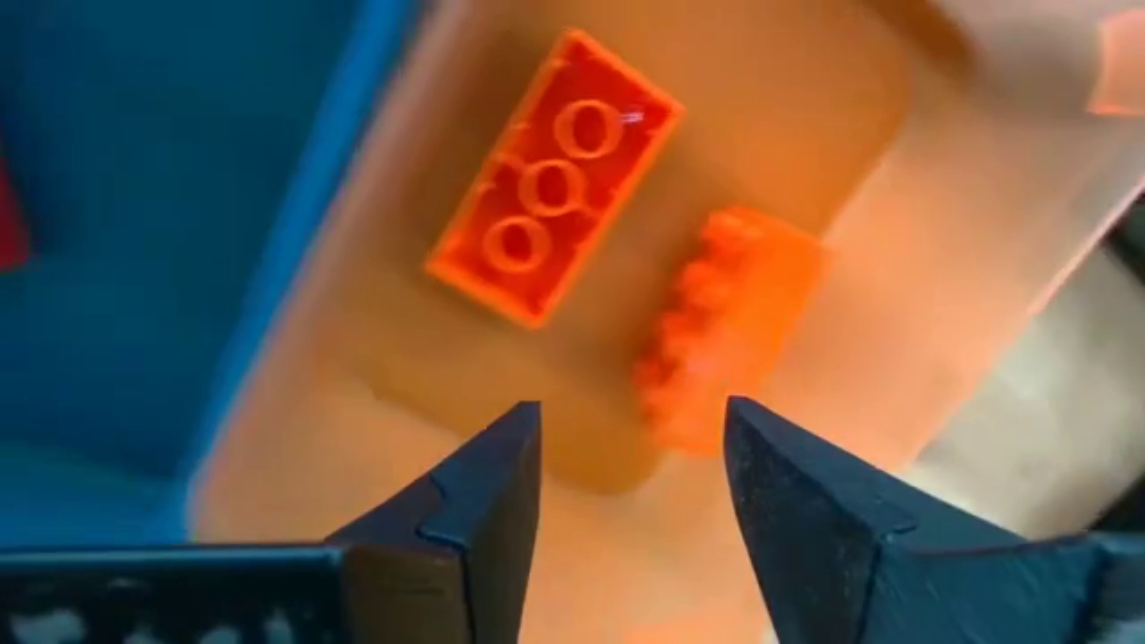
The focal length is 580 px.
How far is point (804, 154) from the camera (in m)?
0.170
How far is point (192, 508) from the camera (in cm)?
17.8
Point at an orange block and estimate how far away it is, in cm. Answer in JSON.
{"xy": [745, 285], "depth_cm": 15.7}
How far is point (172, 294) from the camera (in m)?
0.156
